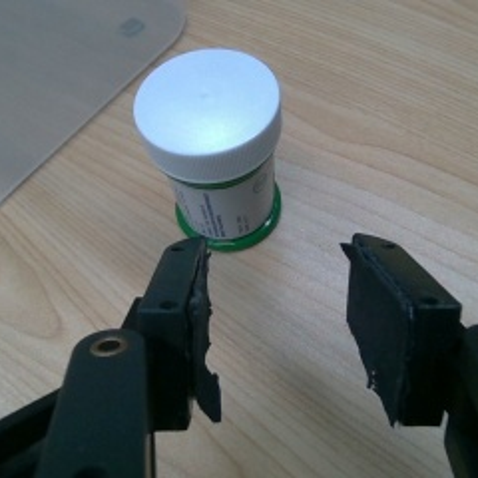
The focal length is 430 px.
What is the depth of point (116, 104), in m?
0.19
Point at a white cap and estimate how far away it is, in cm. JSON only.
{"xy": [208, 96], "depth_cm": 11.7}
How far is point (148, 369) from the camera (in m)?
0.07
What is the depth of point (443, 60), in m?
0.19
